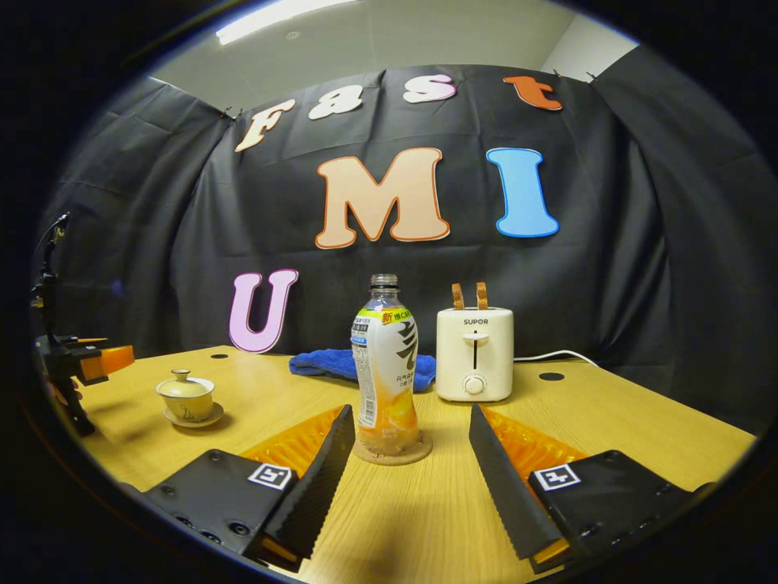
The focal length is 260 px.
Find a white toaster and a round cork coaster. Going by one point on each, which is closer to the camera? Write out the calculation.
White toaster: pixel (473, 331), depth ≈ 36.8 cm
Round cork coaster: pixel (416, 451), depth ≈ 23.4 cm
Comparison: 23.4 < 36.8
Answer: round cork coaster
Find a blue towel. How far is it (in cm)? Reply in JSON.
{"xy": [330, 362], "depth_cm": 48.3}
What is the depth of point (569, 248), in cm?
54.4
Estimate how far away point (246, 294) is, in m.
0.720
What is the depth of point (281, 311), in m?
0.698
